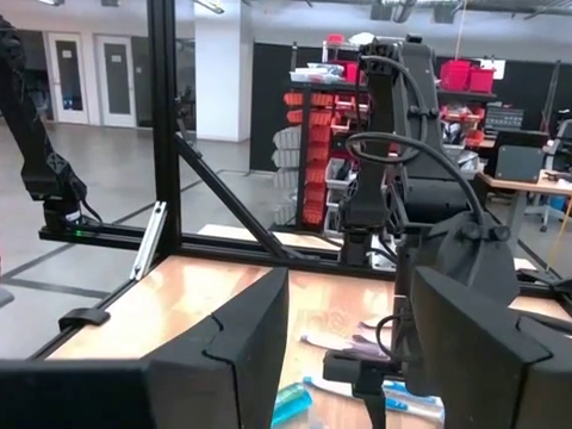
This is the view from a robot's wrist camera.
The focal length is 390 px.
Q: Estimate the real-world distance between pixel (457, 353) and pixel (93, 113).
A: About 6.03m
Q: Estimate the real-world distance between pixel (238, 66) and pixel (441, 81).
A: About 3.60m
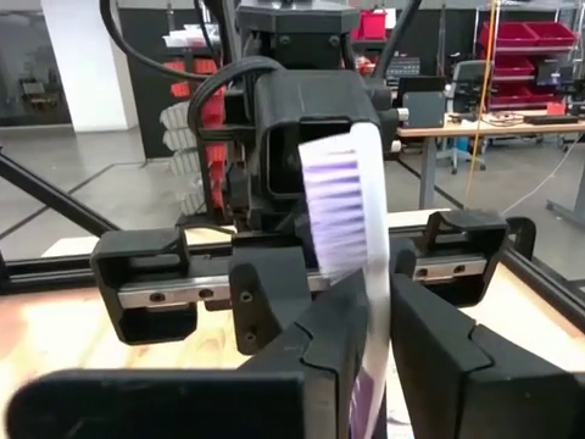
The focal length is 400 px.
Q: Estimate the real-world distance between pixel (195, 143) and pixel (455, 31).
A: About 3.65m
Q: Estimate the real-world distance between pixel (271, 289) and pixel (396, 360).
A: About 0.07m
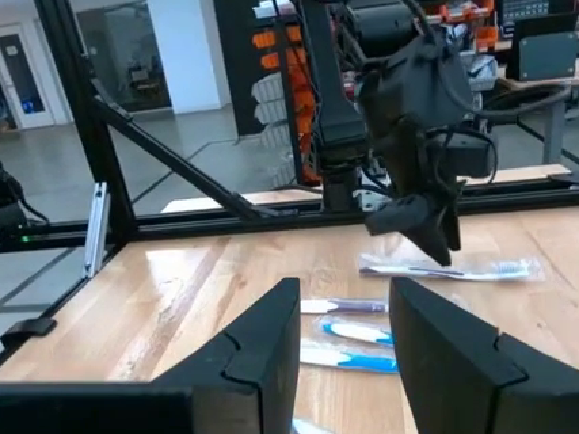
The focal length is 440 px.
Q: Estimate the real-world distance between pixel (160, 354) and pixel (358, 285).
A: About 0.23m
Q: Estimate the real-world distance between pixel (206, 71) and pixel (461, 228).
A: About 5.30m
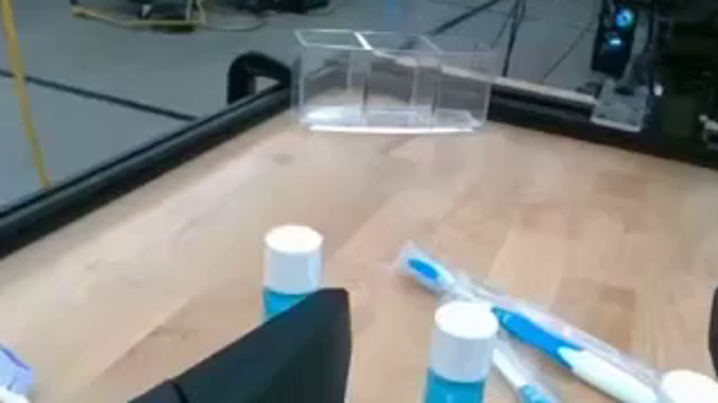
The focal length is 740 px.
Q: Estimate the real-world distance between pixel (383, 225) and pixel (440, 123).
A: About 0.21m
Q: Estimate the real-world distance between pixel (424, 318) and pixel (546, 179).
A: About 0.24m
